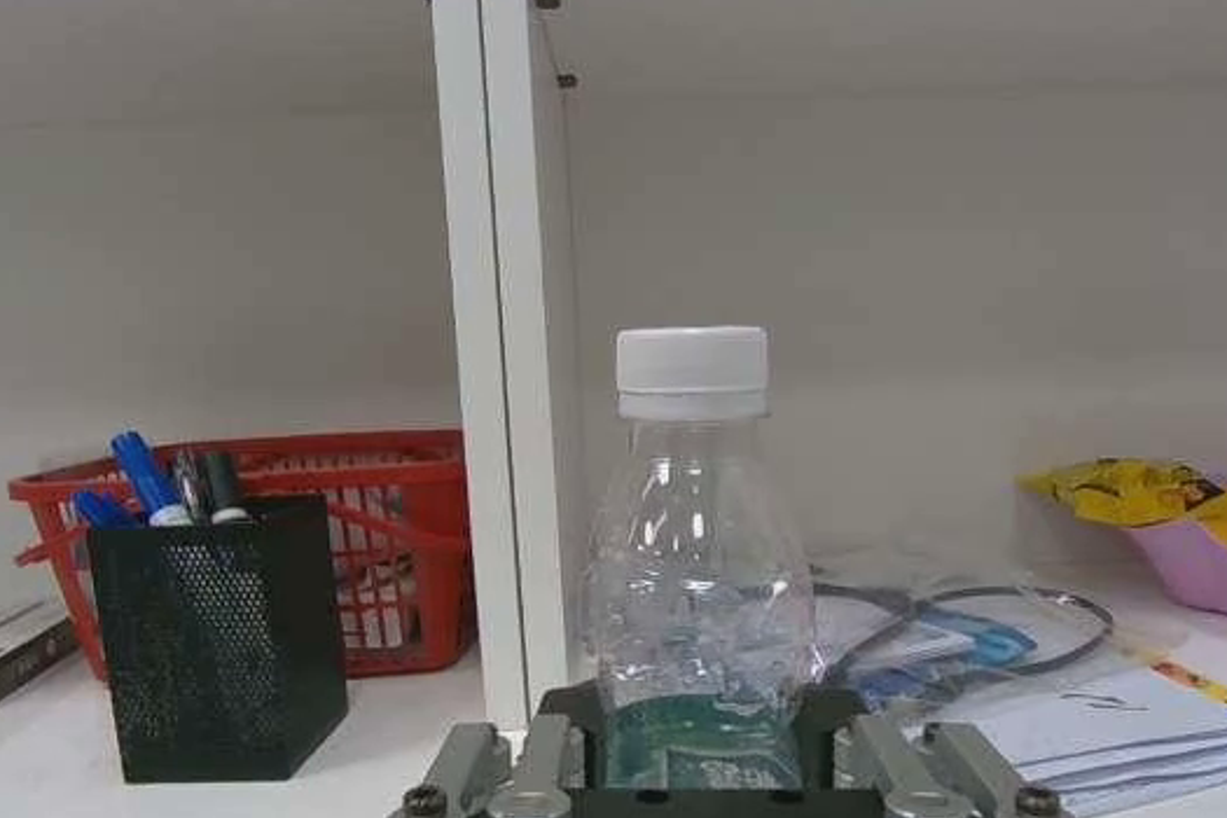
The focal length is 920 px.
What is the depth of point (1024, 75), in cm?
55.5
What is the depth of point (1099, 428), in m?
0.626
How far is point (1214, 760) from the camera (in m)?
0.343
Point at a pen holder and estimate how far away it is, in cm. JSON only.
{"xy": [216, 636], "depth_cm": 36.6}
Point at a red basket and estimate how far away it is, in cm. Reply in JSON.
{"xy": [363, 545], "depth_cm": 45.4}
